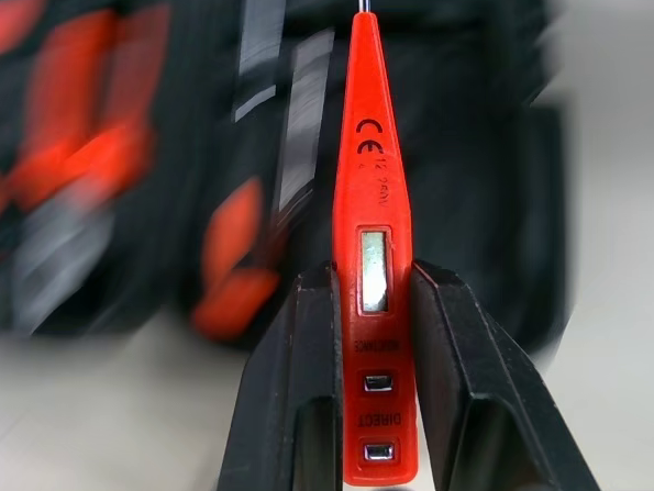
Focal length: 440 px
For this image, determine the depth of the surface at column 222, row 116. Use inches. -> Maybe 6.7 inches.
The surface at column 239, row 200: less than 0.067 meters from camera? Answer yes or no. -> no
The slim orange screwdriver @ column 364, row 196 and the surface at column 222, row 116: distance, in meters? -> 0.099 meters or so.
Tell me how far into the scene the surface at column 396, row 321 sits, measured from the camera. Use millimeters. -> Somewhere near 89 millimeters.
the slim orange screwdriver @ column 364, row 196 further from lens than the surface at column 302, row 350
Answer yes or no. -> yes
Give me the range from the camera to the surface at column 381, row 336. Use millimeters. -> 89 millimeters or so.
